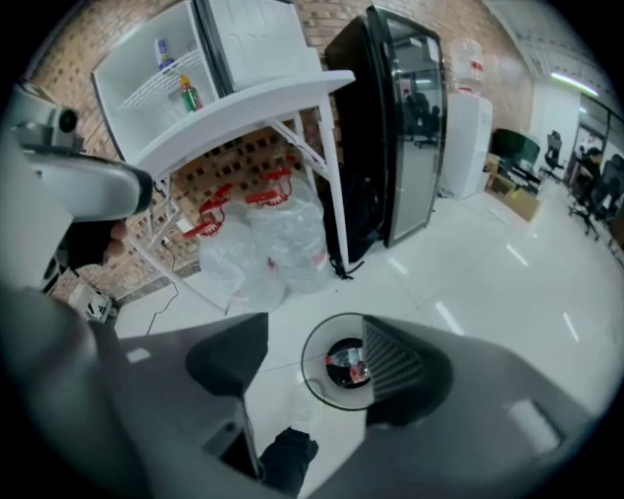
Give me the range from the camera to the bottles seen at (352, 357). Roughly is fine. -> The camera is 45 centimeters from the bottles seen at (352, 357).
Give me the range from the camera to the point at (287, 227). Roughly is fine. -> The camera is 45 centimeters from the point at (287, 227).
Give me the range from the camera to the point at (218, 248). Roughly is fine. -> The camera is 44 centimeters from the point at (218, 248).
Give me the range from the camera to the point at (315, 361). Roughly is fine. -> The camera is 52 centimeters from the point at (315, 361).
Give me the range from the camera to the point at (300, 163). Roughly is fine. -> The camera is 80 centimeters from the point at (300, 163).
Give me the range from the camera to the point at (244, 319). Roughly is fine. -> The camera is 8 centimeters from the point at (244, 319).
